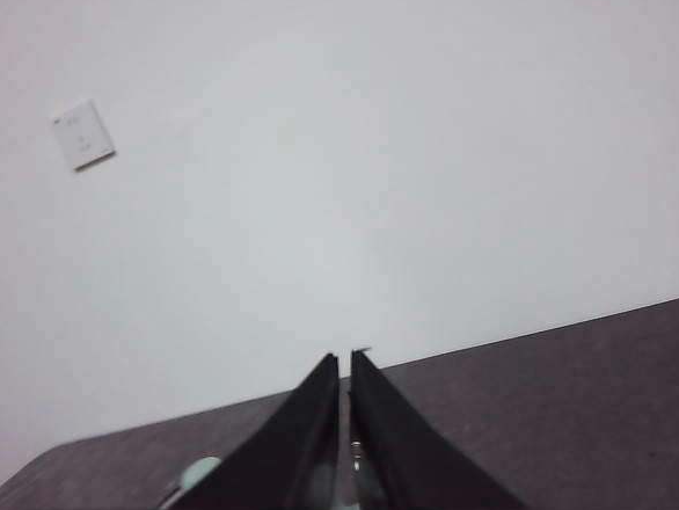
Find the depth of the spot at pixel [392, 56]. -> Approximately 0.694 meters.
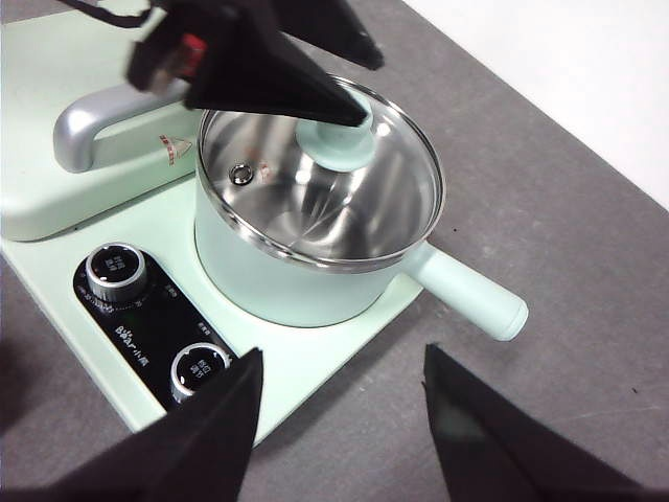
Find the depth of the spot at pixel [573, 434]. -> Approximately 0.401 meters.
